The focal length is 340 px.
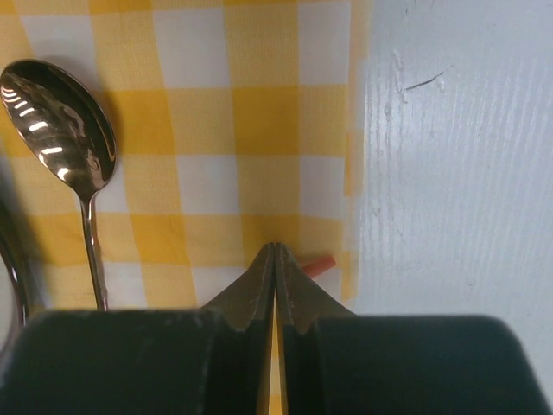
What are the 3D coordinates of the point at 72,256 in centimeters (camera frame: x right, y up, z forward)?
(-9.8, -2.1, 15.9)

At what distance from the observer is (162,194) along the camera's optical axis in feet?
0.475

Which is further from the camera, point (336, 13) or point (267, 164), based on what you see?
point (267, 164)

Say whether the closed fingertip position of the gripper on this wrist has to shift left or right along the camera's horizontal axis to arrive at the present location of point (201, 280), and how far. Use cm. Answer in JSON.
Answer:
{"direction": "left", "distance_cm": 3.4}

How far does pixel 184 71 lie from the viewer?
12.6 cm

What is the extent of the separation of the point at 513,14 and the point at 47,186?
7.58 inches

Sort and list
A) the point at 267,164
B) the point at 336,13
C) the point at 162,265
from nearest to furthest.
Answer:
the point at 336,13, the point at 267,164, the point at 162,265

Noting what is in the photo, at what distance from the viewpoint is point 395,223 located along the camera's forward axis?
0.471 ft

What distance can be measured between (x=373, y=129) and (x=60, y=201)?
13.8 centimetres

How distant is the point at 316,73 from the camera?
122 mm

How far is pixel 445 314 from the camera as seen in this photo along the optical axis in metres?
0.158

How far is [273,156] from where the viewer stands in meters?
0.135

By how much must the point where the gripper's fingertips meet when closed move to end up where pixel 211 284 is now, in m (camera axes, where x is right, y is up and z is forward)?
(-0.030, -0.017, 0.010)

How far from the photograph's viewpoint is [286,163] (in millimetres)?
135

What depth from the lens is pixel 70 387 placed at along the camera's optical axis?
0.097ft

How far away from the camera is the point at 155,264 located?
0.158m

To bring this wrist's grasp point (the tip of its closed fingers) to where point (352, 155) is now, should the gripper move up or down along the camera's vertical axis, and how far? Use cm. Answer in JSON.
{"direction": "up", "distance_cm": 4.0}

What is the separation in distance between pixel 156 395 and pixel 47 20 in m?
0.147

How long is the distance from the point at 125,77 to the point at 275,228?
3.30 inches

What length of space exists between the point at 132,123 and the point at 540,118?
0.512 feet

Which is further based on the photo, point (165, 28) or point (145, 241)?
point (145, 241)

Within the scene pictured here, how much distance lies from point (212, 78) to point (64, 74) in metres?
0.050

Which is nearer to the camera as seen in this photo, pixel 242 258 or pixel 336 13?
pixel 336 13

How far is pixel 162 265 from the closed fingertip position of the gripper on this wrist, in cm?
5.4

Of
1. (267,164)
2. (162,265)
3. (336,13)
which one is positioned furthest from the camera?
(162,265)

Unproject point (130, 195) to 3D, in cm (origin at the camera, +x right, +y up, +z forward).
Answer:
(-6.4, 0.7, 14.6)

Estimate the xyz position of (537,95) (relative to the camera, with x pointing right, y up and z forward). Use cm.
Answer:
(9.4, 4.2, 12.1)
